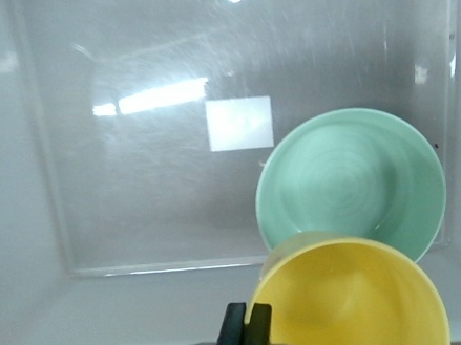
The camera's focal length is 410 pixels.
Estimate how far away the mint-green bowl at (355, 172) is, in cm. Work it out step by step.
Real span: about 12.1 cm
Edge pixels: (262, 173), (444, 189)
Span in the image = sqrt((444 - 262)^2 + (189 - 173)^2) = 183 px
Distance = focal length * real span / span in the image = 410 * 12.1 / 183 = 27.1 cm
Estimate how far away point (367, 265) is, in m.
0.210
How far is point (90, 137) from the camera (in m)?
0.288
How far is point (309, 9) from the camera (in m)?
0.271
